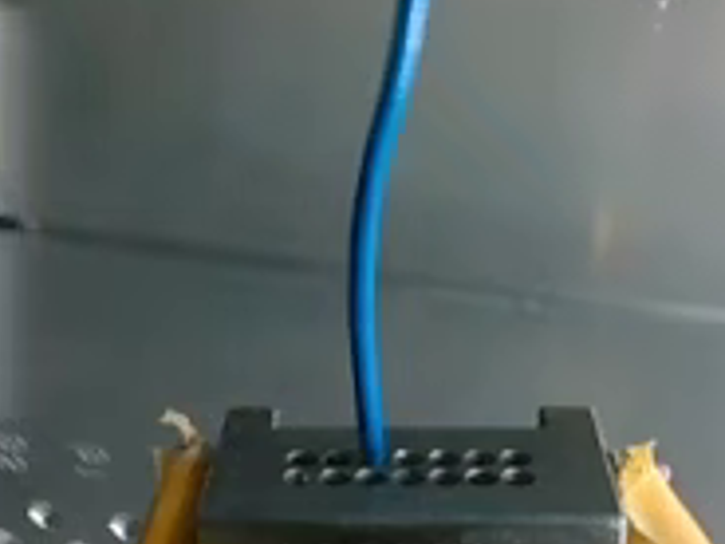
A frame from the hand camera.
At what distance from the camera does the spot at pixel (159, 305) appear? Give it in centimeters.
27.0
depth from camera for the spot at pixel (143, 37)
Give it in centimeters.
25.9
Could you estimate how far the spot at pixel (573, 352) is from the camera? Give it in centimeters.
25.8
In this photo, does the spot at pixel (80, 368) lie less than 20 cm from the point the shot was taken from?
no
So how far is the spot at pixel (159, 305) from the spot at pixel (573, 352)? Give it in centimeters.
9.4
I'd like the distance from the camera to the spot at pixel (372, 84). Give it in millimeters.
253
